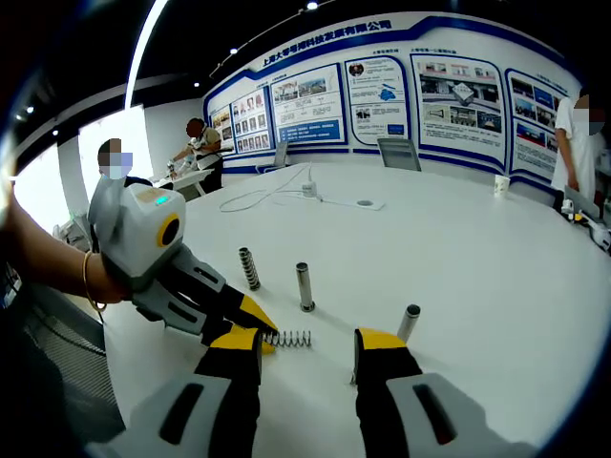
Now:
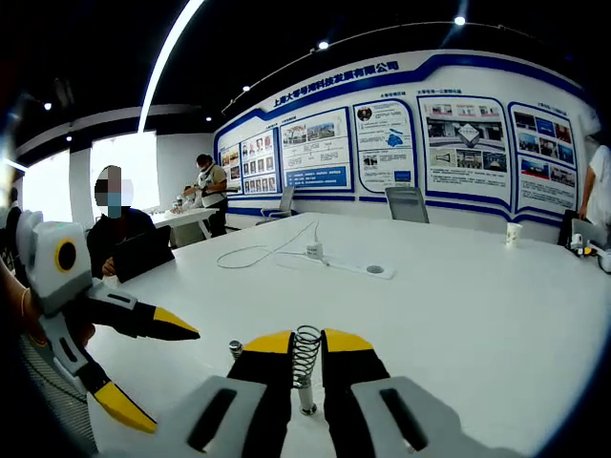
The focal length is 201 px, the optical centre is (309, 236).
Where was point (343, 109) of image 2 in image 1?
[334, 65]
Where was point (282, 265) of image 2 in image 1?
[280, 204]
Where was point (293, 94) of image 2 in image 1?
[283, 53]
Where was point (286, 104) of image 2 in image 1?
[276, 63]
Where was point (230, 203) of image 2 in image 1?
[225, 163]
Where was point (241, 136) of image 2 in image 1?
[230, 98]
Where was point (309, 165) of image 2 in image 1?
[302, 120]
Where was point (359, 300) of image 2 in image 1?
[350, 224]
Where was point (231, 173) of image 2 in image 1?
[223, 134]
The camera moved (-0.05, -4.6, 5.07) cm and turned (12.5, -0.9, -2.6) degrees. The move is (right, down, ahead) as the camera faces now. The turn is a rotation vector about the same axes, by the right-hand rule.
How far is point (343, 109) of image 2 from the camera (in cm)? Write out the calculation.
Same point in image 1: (334, 65)
Lens distortion: too large to triangulate
Depth ≈ 205.3 cm
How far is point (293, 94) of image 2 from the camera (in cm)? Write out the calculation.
Same point in image 1: (283, 53)
Lens distortion: too large to triangulate
Depth ≈ 243.4 cm
